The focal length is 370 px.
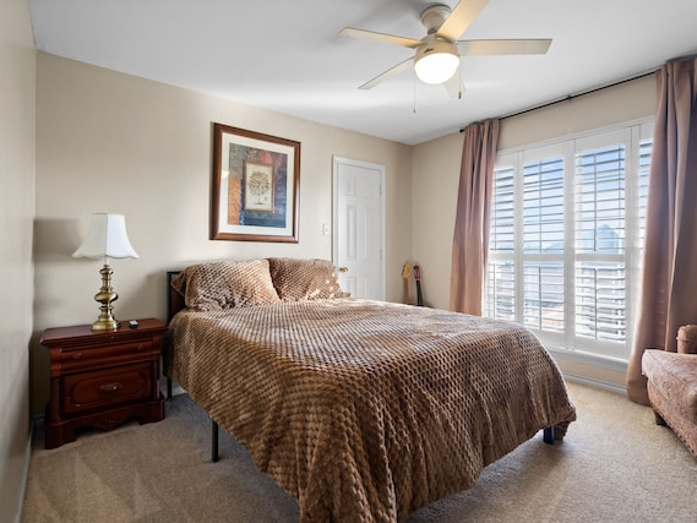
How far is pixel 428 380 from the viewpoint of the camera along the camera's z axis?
1.43 m

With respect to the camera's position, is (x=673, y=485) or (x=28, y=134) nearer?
(x=673, y=485)

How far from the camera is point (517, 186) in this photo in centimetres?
357

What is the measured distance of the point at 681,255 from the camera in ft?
8.11

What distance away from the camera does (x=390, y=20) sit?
85.5 inches

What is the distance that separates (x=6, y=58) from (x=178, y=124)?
1.68m

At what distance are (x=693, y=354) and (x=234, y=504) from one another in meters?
2.73

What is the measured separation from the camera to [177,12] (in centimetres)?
209

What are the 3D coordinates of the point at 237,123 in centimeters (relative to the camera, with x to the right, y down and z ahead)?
(-101, -125, 330)

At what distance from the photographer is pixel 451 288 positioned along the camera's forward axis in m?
4.03

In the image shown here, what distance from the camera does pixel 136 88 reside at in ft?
9.27

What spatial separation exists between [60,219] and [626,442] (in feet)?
12.7

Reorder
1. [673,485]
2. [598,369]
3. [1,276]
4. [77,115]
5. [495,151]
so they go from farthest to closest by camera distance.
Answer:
1. [495,151]
2. [598,369]
3. [77,115]
4. [673,485]
5. [1,276]

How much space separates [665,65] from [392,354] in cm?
297

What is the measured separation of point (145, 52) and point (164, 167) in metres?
0.81

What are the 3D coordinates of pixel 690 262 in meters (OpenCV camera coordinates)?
(2.31, 0.01, 2.46)

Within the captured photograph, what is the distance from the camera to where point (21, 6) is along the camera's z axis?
176 cm

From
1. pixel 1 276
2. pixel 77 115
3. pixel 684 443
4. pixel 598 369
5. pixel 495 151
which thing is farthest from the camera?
pixel 495 151

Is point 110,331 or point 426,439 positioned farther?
point 110,331

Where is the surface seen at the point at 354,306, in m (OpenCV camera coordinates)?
(0.05, 0.34, 2.72)

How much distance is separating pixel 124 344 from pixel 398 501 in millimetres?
1977

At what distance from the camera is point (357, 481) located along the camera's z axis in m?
1.11

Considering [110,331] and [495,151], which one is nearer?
[110,331]
